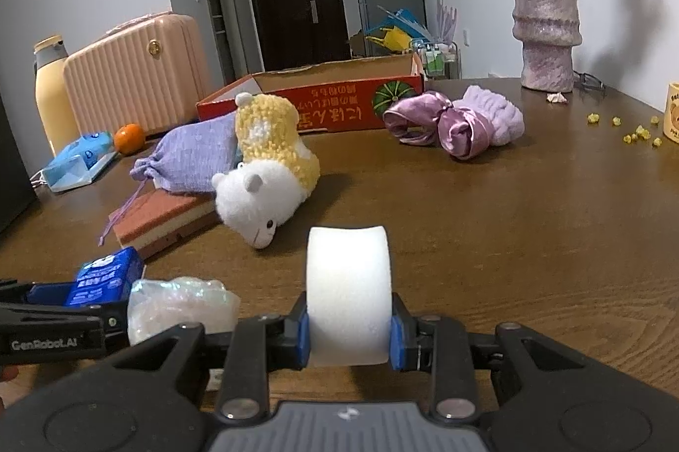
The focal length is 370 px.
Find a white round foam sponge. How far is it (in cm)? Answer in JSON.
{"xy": [347, 273], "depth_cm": 11.9}
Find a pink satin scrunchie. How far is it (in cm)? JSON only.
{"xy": [465, 133], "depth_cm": 35.1}
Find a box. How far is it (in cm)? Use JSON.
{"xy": [336, 95], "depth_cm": 46.8}
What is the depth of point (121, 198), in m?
0.43
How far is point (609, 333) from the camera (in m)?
0.16
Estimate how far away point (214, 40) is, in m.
3.22
